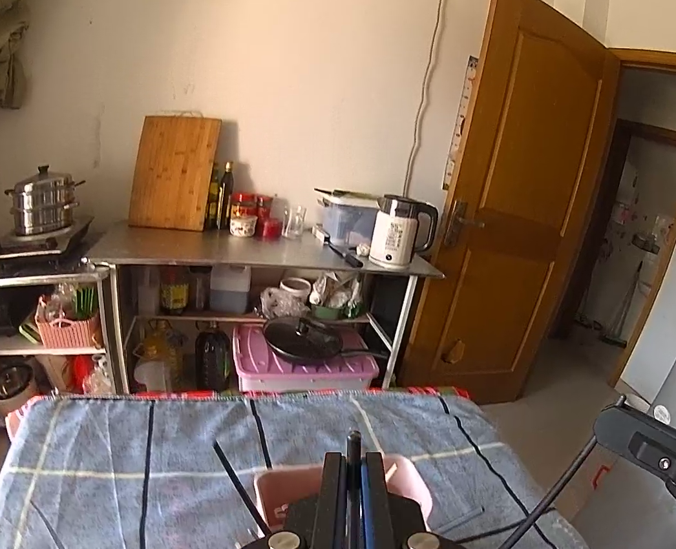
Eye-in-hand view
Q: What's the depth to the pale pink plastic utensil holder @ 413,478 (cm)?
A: Roughly 33 centimetres from the viewpoint.
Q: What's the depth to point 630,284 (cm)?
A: Roughly 320 centimetres from the viewpoint.
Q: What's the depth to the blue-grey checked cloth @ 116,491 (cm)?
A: Roughly 38 centimetres from the viewpoint.
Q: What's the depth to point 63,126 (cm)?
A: Roughly 123 centimetres from the viewpoint.
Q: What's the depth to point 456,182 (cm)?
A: Roughly 141 centimetres from the viewpoint.
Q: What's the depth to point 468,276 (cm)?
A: Roughly 157 centimetres from the viewpoint.
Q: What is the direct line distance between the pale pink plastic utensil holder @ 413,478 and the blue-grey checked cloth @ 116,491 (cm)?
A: Estimated: 36 centimetres.
